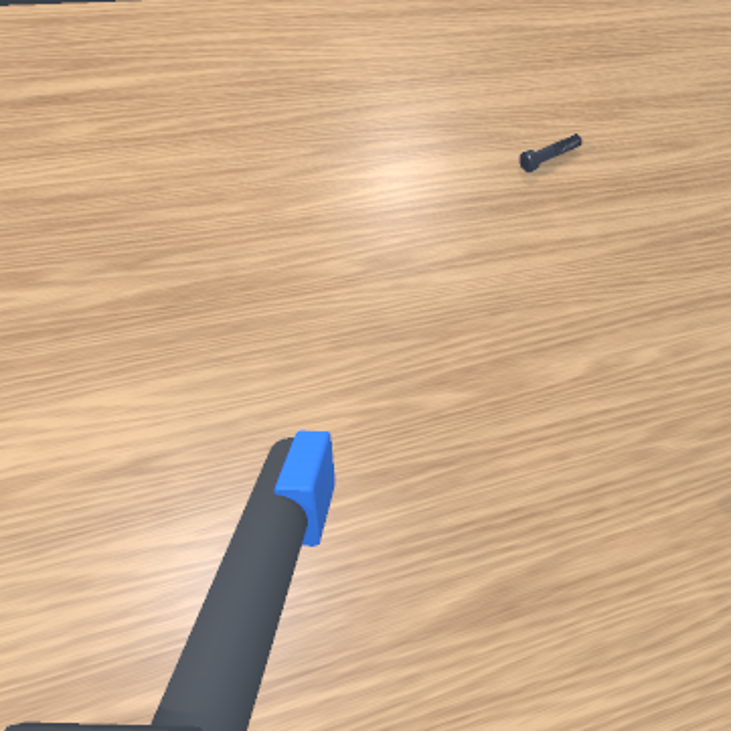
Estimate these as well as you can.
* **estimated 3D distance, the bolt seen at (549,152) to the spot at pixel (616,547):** 21.4 centimeters
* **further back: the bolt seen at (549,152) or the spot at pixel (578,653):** the bolt seen at (549,152)
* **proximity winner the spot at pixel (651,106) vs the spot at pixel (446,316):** the spot at pixel (446,316)
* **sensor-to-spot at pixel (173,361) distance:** 27.5 centimeters
